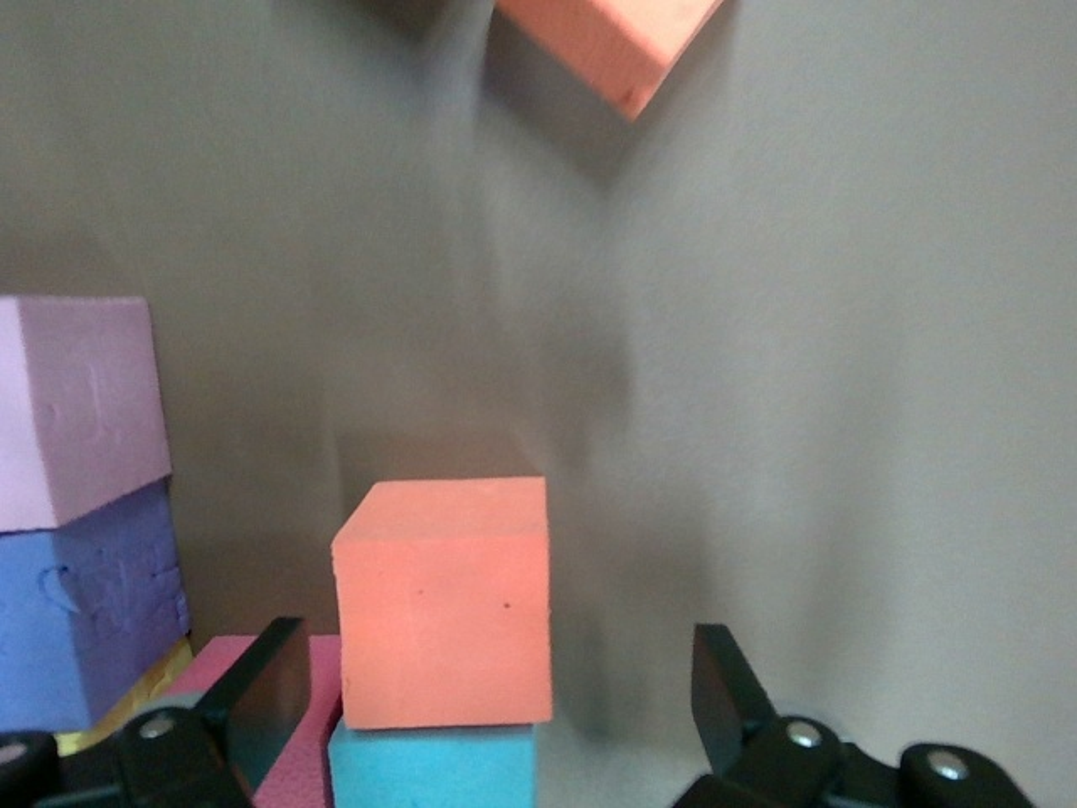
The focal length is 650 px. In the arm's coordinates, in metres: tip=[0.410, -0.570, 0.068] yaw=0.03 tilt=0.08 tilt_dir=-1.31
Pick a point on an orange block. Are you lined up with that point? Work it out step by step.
Orange block: pixel (448, 596)
Spot straight below the gripper: (505, 622)
Gap right in the image: about -0.016 m
Gap up in the image: about 0.007 m
Image right, in the arm's axes = (cos(yaw), sin(yaw)) = (cos(0.03), sin(0.03)) = (1.000, 0.030)
Image up, in the arm's axes = (-sin(yaw), cos(yaw)) = (-0.030, 1.000)
Move = gap right * image right + gap up * image up = -0.016 * (1.000, 0.030) + 0.007 * (-0.030, 1.000) = (-0.016, 0.007) m
Goal = tip + move = (0.410, -0.570) + (-0.016, 0.007) = (0.394, -0.563) m
Length of the move = sqrt((-0.016)^2 + 0.007^2) = 0.017 m
Lined up (within 0.02 m)? 0.017 < 0.02, so yes
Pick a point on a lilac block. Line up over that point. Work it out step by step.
Lilac block: pixel (76, 406)
Spot straight below the gripper: (505, 622)
Gap right in the image: about -0.124 m
Gap up in the image: about 0.061 m
Image right, in the arm's axes = (cos(yaw), sin(yaw)) = (cos(0.03), sin(0.03)) = (1.000, 0.030)
Image up, in the arm's axes = (-sin(yaw), cos(yaw)) = (-0.030, 1.000)
Move = gap right * image right + gap up * image up = -0.124 * (1.000, 0.030) + 0.061 * (-0.030, 1.000) = (-0.126, 0.057) m
Goal = tip + move = (0.410, -0.570) + (-0.126, 0.057) = (0.284, -0.513) m
Length of the move = sqrt((-0.126)^2 + 0.057^2) = 0.138 m
Already lined up (within 0.02 m)? 0.138 >= 0.02, so no
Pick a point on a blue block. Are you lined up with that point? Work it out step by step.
Blue block: pixel (83, 608)
Spot straight below the gripper: (505, 622)
Gap right in the image: about -0.124 m
Gap up in the image: about 0.002 m
Image right, in the arm's axes = (cos(yaw), sin(yaw)) = (cos(0.03), sin(0.03)) = (1.000, 0.030)
Image up, in the arm's axes = (-sin(yaw), cos(yaw)) = (-0.030, 1.000)
Move = gap right * image right + gap up * image up = -0.124 * (1.000, 0.030) + 0.002 * (-0.030, 1.000) = (-0.124, -0.002) m
Goal = tip + move = (0.410, -0.570) + (-0.124, -0.002) = (0.286, -0.572) m
Length of the move = sqrt((-0.124)^2 + (-0.002)^2) = 0.124 m
Lined up (within 0.02 m)? 0.124 >= 0.02, so no
